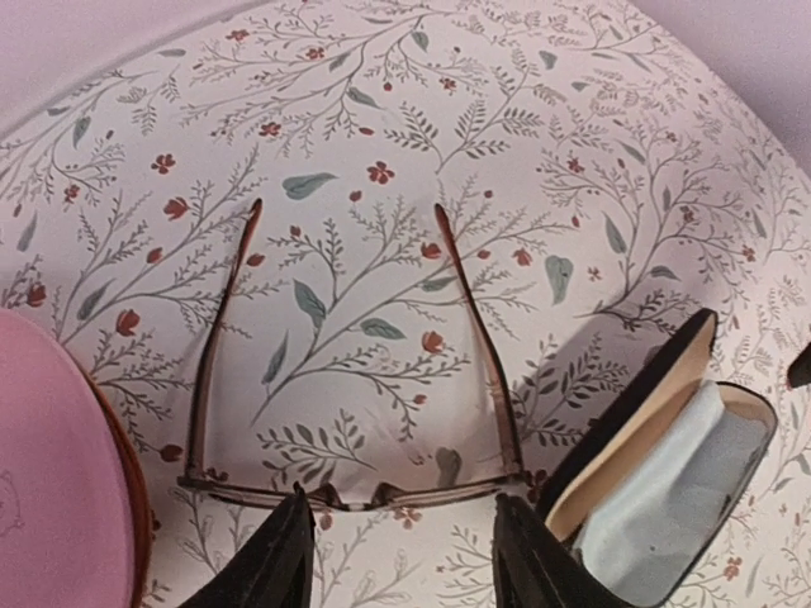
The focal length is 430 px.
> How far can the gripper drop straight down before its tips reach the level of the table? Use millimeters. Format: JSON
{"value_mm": 104}
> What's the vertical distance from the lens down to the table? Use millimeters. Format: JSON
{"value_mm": 209}
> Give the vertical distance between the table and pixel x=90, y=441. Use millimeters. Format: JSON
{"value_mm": 23}
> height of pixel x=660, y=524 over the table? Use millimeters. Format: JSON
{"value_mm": 25}
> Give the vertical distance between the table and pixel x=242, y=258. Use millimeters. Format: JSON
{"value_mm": 0}
